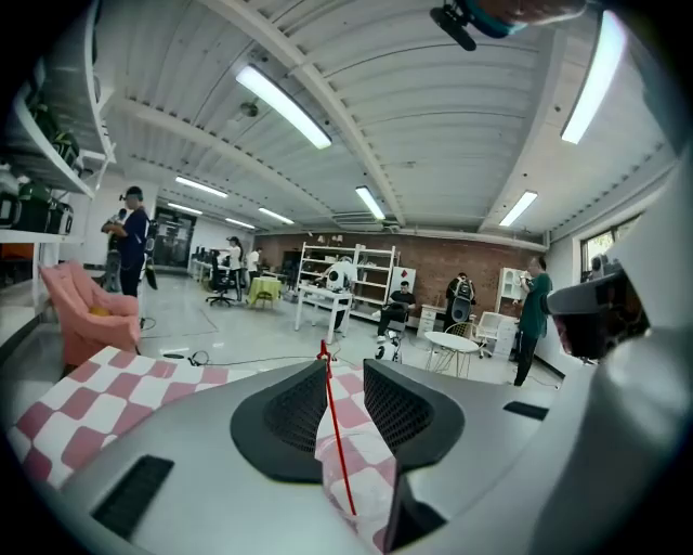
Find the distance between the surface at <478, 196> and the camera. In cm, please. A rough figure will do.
233 cm
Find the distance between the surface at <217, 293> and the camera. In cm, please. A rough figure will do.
373 cm
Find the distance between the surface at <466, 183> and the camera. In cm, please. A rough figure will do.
213 cm
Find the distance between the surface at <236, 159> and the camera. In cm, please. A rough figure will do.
221 cm
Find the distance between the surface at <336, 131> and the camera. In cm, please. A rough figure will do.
175 cm
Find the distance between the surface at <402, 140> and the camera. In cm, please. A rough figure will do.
169 cm
